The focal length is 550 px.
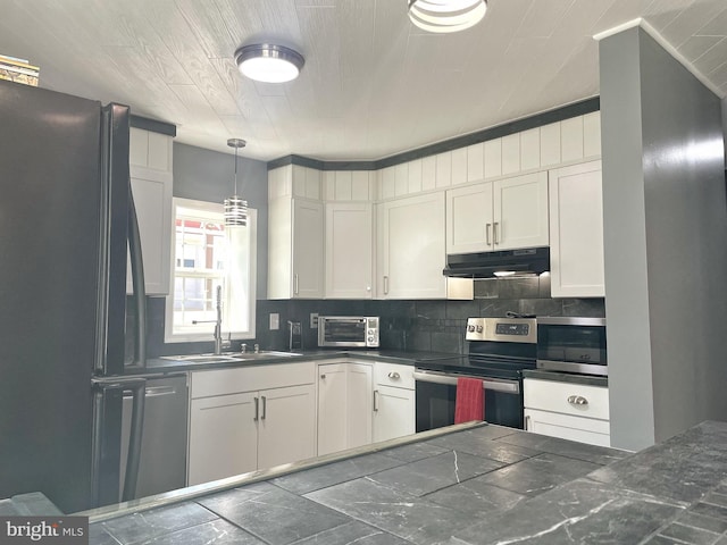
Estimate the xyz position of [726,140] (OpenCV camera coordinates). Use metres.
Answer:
(2.41, -0.88, 3.64)

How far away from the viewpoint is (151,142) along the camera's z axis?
3494 mm

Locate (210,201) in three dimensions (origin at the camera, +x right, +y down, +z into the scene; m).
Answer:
(-1.16, -0.54, 4.14)

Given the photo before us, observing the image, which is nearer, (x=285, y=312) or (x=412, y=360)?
(x=412, y=360)

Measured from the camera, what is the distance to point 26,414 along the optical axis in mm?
1345

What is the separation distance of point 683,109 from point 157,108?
2.90 m

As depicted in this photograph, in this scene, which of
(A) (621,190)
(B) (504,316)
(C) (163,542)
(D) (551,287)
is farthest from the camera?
(B) (504,316)

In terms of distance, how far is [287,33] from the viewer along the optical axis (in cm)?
238

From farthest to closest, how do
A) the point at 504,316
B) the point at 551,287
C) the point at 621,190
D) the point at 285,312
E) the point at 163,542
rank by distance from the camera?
1. the point at 285,312
2. the point at 504,316
3. the point at 551,287
4. the point at 621,190
5. the point at 163,542

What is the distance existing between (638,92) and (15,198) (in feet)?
7.64

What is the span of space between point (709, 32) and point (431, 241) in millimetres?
2061

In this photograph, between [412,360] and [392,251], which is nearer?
[412,360]

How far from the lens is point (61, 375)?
140 centimetres

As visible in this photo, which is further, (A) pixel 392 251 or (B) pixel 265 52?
(A) pixel 392 251

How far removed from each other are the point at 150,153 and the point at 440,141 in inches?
78.3

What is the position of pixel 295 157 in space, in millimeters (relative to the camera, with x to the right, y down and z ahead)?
(-531, -906, 4309)

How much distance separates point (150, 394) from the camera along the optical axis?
295cm

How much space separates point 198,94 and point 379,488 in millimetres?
2670

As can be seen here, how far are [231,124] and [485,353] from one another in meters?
2.31

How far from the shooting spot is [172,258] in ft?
13.0

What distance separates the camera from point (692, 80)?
9.53 ft

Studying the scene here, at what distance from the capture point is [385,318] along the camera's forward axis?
15.3 feet

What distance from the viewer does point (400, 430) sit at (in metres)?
3.70
